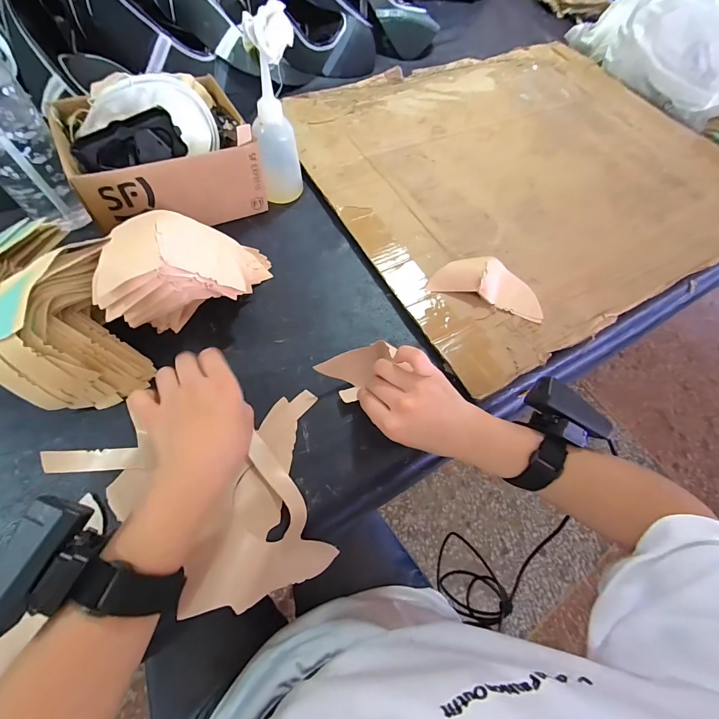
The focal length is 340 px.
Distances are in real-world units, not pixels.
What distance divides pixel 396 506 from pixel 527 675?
872mm

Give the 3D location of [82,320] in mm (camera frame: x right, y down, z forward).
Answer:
(-276, -39, 342)

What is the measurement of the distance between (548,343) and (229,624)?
53.8 centimetres

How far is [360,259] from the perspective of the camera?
466 millimetres

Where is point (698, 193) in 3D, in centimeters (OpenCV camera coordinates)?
(57.9, -28.3, 58.7)

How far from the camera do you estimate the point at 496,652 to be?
24.8cm

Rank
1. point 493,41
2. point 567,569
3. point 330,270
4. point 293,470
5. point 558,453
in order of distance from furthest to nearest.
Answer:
1. point 567,569
2. point 493,41
3. point 330,270
4. point 293,470
5. point 558,453

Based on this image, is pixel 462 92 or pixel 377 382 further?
pixel 462 92

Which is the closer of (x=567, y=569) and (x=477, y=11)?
(x=477, y=11)

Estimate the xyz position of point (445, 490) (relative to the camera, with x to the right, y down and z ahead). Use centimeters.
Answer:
(27.1, 41.4, 109.0)

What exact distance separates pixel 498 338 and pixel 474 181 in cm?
30.0

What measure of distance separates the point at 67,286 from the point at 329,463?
299 millimetres

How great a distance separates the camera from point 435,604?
16.96 inches

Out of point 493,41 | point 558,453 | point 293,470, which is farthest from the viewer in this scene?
point 493,41

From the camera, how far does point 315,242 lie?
0.478 metres

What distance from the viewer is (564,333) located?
0.419 m

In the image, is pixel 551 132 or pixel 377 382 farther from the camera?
pixel 551 132

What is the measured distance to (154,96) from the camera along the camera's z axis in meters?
0.402

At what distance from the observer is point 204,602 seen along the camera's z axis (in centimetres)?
27.1

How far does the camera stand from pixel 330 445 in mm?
353

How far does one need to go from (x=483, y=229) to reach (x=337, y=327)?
0.261 meters

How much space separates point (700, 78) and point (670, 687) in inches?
48.67

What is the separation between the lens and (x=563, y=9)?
103.9 centimetres
